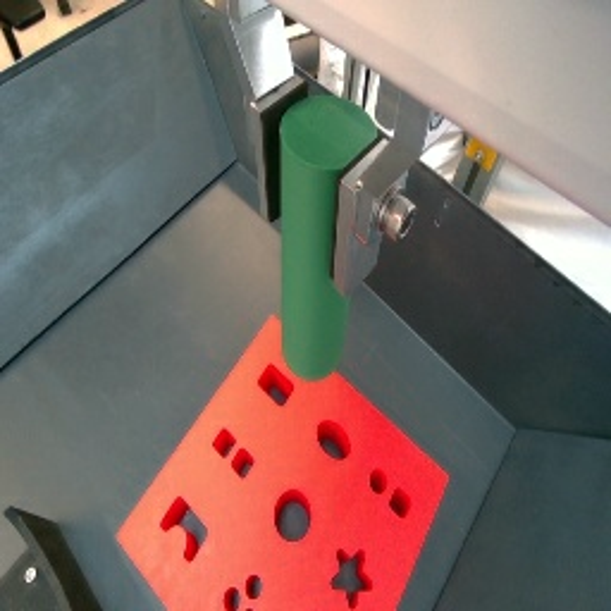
Q: What is the depth value of pixel [235, 342] in mm? Roughly is fine.
A: about 476 millimetres
Q: please estimate depth for pixel [583, 402]
Report lengths in mm. Roughly is fine.
A: about 363 millimetres
Q: So which is further, pixel [332, 337] or pixel [175, 433]?
A: pixel [175, 433]
Q: How much distance separates the camera from pixel [366, 177] in mm? Roughly is fine.
A: about 114 millimetres
Q: i need the depth for pixel [581, 542]
Report lengths in mm. Roughly is fine.
A: about 325 millimetres
